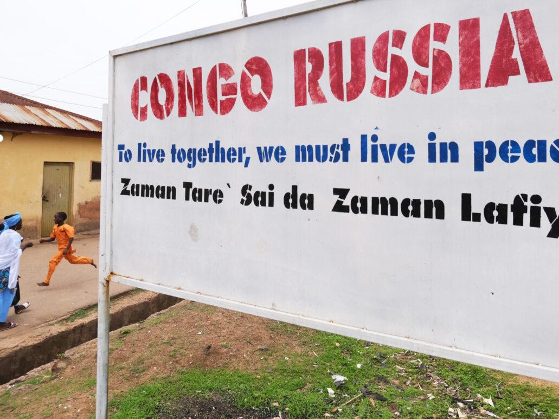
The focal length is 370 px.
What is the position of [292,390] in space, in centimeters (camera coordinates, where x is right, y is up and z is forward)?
(12, -166, 343)

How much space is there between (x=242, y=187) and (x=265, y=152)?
0.81ft

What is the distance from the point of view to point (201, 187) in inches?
90.3

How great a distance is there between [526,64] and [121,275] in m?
2.60

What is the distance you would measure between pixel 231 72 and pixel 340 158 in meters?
0.88

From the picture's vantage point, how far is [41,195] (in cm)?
1100

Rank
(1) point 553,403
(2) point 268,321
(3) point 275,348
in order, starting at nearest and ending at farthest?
1. (1) point 553,403
2. (3) point 275,348
3. (2) point 268,321

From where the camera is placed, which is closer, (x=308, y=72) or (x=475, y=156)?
(x=475, y=156)

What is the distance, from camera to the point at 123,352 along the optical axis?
4.23m

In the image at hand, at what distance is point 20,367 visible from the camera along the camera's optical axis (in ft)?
13.6

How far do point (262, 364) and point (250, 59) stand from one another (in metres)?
3.09

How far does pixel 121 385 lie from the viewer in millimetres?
3532

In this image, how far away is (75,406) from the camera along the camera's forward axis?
3229 mm

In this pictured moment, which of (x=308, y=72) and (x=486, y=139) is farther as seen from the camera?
(x=308, y=72)

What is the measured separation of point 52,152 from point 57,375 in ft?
30.6

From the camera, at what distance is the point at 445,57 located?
61.7 inches

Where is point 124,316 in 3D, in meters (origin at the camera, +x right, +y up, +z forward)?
(-2.21, -1.52, 5.36)

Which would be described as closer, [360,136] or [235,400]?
[360,136]

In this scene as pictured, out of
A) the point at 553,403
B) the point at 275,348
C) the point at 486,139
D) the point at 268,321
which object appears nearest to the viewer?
the point at 486,139

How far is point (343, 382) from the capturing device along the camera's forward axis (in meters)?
3.50

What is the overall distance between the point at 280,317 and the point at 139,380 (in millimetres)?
2381

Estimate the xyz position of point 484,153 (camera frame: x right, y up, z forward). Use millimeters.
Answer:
(830, 226, 1491)

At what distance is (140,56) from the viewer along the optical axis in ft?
8.37
